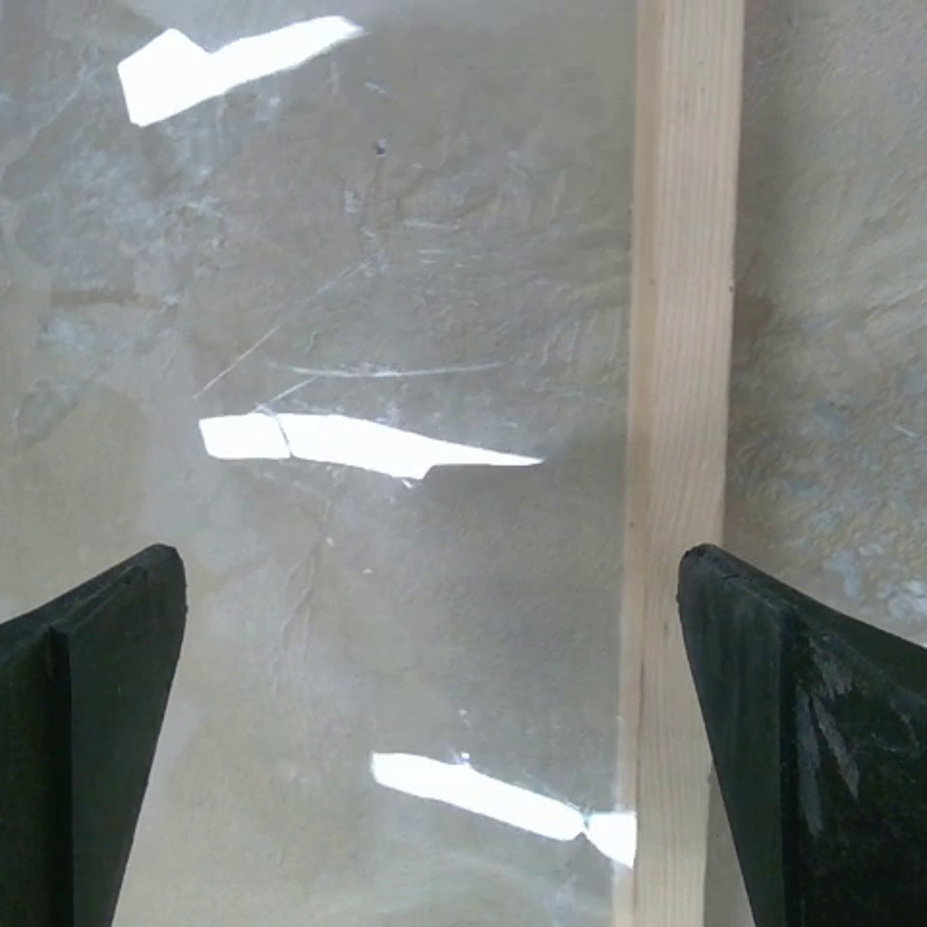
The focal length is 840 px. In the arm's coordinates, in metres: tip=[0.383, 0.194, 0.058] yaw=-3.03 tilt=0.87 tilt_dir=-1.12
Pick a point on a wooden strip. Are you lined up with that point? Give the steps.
Wooden strip: at (661, 705)
Spot straight below the gripper: (506, 526)
Error right in the picture ≈ 0.037 m
Error up in the picture ≈ -0.035 m
Picture right, in the arm's axes = (cos(yaw), sin(yaw)) = (cos(-3.03), sin(-3.03)) = (-0.994, -0.111)
Picture up, in the arm's axes = (-sin(yaw), cos(yaw)) = (0.111, -0.994)
Move = error right × picture right + error up × picture up = 0.037 × (-0.994, -0.111) + (-0.035) × (0.111, -0.994) = (-0.041, 0.031) m
Goal = tip + move = (0.383, 0.194) + (-0.041, 0.031) = (0.342, 0.225) m
Length of the move = √((-0.041)² + 0.031²) = 0.051 m
Lined up (within 0.02 m)? 0.051 ≥ 0.02, so no
